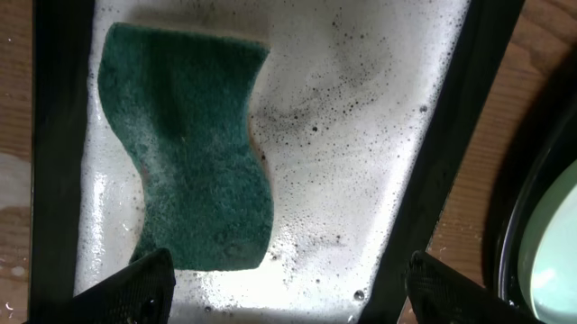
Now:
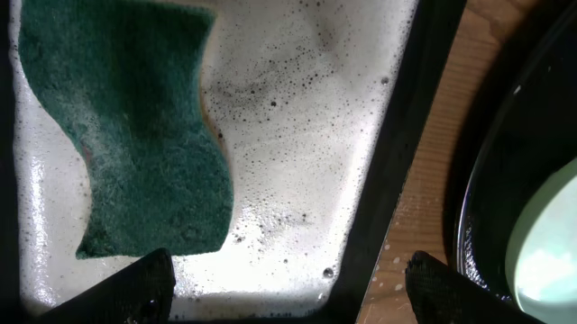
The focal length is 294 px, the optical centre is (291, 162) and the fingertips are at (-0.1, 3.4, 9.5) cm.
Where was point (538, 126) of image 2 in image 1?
out of view
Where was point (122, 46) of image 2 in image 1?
[185, 76]
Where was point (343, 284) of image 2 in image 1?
[373, 308]
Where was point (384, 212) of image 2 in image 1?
[420, 238]
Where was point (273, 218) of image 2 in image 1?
[308, 238]
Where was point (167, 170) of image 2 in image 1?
[216, 190]
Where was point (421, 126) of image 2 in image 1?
[461, 154]
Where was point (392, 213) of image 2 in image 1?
[429, 239]
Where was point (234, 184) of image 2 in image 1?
[274, 204]
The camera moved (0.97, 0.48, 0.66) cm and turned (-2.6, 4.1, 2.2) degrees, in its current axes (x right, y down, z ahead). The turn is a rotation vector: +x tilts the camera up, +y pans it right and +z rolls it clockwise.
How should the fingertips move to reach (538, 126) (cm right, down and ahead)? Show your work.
Same point in image 1: out of view, so can't triangulate
Estimated depth ≈ 20.3 cm
Right of the camera ≈ 17.3 cm
Down from the camera ≈ -2.5 cm
Offset = (right, down, depth) - fingertips = (17.3, -2.5, 20.3) - (-0.1, 3.4, 9.5) = (17.4, -5.9, 10.8) cm
Would closing now pinch that exact spot? no
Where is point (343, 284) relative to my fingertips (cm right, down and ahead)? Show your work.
Same point in image 1: (373, 308)
Lens distortion: small, but the parallax is too slight for a reliable depth
Estimated depth ≈ 19.8 cm
Right of the camera = (x - centre x) · depth / focal length = (343 - 291) · 19.8 / 294 = 3.5 cm
Down from the camera = (y - centre y) · depth / focal length = (284 - 162) · 19.8 / 294 = 8.2 cm
Offset = (right, down, depth) - fingertips = (3.5, 8.2, 19.8) - (-0.1, 3.4, 9.5) = (3.6, 4.8, 10.3) cm
Would closing now pinch that exact spot? no
